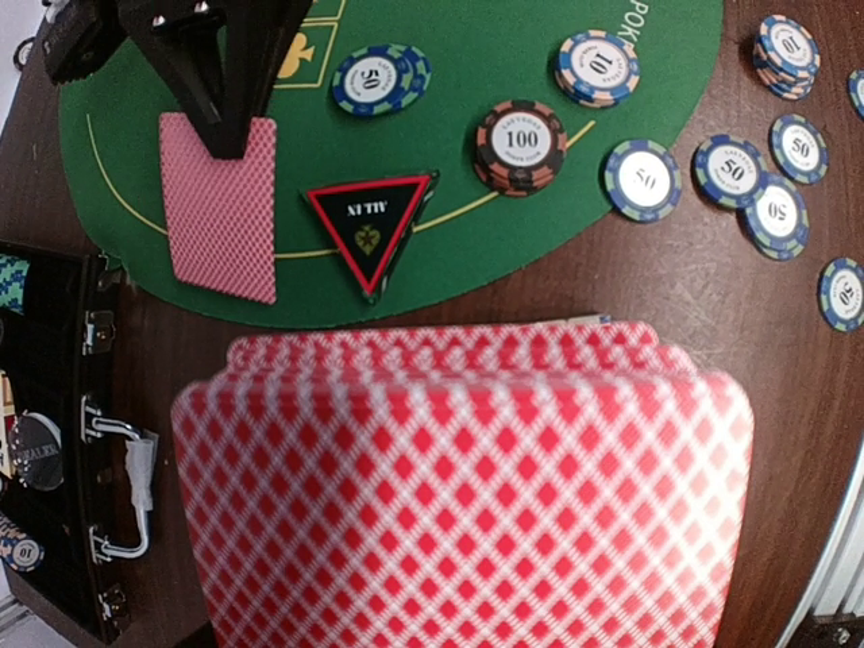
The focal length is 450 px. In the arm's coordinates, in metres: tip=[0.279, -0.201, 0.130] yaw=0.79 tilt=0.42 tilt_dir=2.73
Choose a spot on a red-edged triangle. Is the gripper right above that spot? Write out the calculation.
Red-edged triangle: at (367, 216)
Going straight down, the gripper lands at: (488, 439)
Gap right in the image ≈ -0.055 m
Gap up in the image ≈ 0.105 m
Image right, in the arm's axes = (cos(yaw), sin(yaw)) = (cos(0.79), sin(0.79)) = (0.704, 0.710)
Image up, in the arm's axes = (-sin(yaw), cos(yaw)) = (-0.710, 0.704)
Move = gap right × image right + gap up × image up = -0.055 × (0.704, 0.710) + 0.105 × (-0.710, 0.704) = (-0.113, 0.035) m
New position = tip + move = (0.279, -0.201) + (-0.113, 0.035) = (0.166, -0.166) m
Length of the move = √((-0.113)² + 0.035²) = 0.118 m
Lined up (within 0.02 m)? 0.118 ≥ 0.02, so no
